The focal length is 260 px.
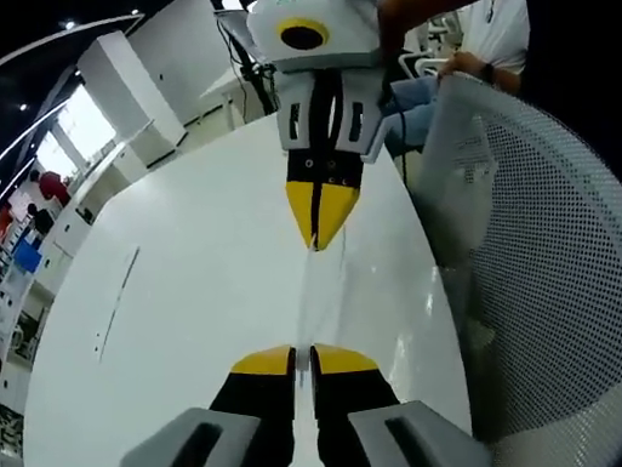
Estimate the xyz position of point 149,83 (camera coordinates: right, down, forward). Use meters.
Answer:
(-2.581, -2.424, 3.018)

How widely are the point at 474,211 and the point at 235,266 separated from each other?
1.049 ft

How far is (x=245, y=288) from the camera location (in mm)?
332

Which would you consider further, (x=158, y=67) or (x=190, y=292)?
(x=158, y=67)

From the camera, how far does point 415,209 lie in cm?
31.5

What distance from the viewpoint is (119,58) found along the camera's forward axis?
7.828ft

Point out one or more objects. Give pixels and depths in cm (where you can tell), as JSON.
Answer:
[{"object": "bench", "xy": [194, 299], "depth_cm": 35.1}, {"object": "clear plastic zip bag", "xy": [320, 286]}]

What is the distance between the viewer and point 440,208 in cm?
27.8

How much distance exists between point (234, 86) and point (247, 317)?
7.240 ft

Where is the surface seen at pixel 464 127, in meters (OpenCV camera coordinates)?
(0.163, -0.109, 0.218)

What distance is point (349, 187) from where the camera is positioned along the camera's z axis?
0.17 metres

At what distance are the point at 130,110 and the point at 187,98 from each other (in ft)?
3.99

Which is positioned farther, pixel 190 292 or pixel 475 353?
pixel 190 292

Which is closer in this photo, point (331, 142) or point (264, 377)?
point (264, 377)

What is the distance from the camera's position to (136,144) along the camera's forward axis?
3.14 meters

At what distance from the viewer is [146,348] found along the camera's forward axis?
1.037 ft

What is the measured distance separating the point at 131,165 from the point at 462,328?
3.22 metres

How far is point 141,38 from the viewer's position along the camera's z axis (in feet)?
9.12
